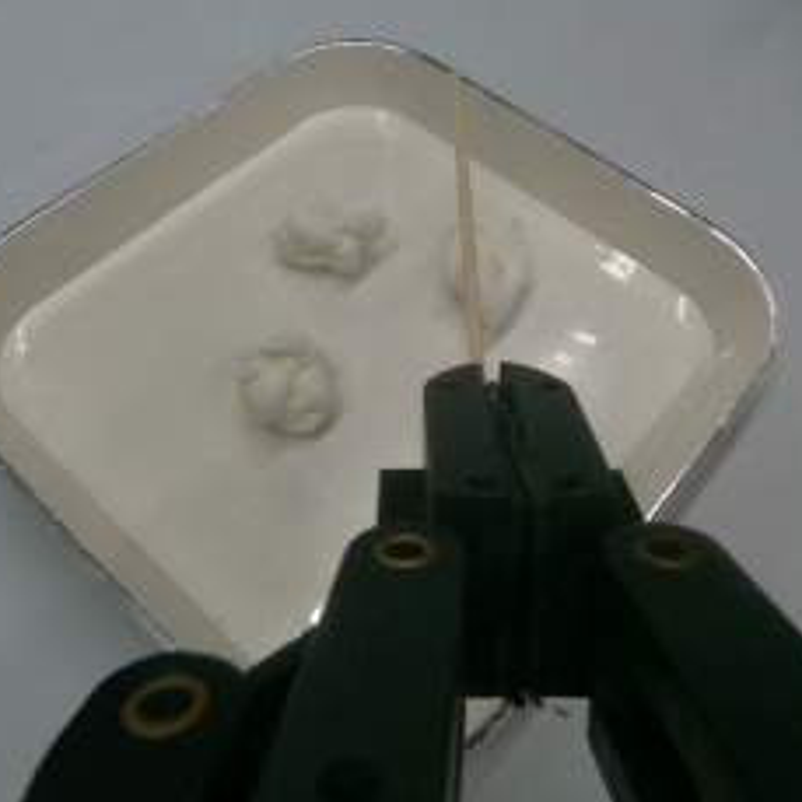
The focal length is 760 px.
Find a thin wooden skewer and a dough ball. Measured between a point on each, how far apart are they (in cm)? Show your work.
Thin wooden skewer: pixel (460, 145), depth ≈ 21.1 cm
Dough ball: pixel (285, 383), depth ≈ 16.1 cm
Offset across the image ≈ 7.7 cm
Depth offset = 21.1 − 16.1 = 5.0 cm
Total distance = √(offset across the image² + depth offset²) = √(7.7² + 5.0²) = 9.2 cm
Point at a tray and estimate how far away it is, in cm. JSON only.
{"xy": [89, 323], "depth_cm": 18.3}
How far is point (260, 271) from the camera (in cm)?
19.3
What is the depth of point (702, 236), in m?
0.185
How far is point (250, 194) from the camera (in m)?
0.207
